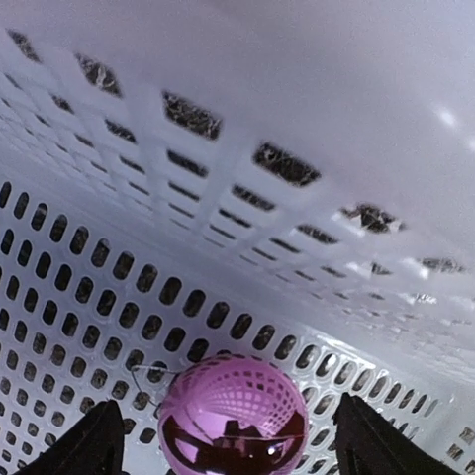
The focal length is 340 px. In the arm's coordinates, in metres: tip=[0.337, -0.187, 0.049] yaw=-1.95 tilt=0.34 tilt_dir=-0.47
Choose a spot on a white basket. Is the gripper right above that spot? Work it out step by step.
White basket: at (176, 256)
Spot straight below the gripper: (230, 419)
Error right in the picture ≈ -0.017 m
Error up in the picture ≈ 0.046 m
Picture right, in the arm's axes = (cos(yaw), sin(yaw)) = (cos(-1.95), sin(-1.95)) = (-0.370, -0.929)
Picture up, in the arm's axes = (-sin(yaw), cos(yaw)) = (0.929, -0.370)
Move = error right × picture right + error up × picture up = -0.017 × (-0.370, -0.929) + 0.046 × (0.929, -0.370) = (0.049, -0.001) m
Target = tip + move = (0.337, -0.187) + (0.049, -0.001) = (0.386, -0.188) m
Distance to move = √(0.049² + (-0.001)²) = 0.049 m
Lined up (within 0.02 m)? 0.049 ≥ 0.02, so no
